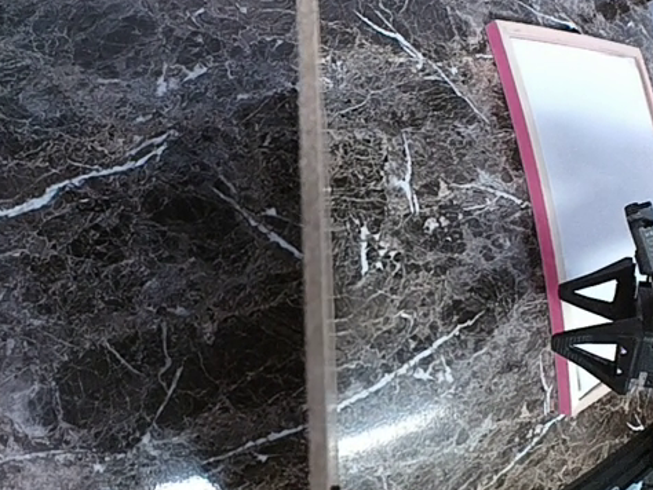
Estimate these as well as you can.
Question: please estimate depth for the point at (368,394)
Report lengths in cm. Just the number.
Answer: 37.2

Question: Is it the case that the point at (369,482) is closer to the camera than the point at (57,435)? Answer yes or no.
Answer: No.

Question: Checking: how far is the point at (349,386) from the point at (368,394)? Report lengths in cm. Just the number.
Answer: 1.9

Question: What's the distance from my viewpoint to the point at (413,365)? Report lengths in cm. Just the number.
Answer: 39.1

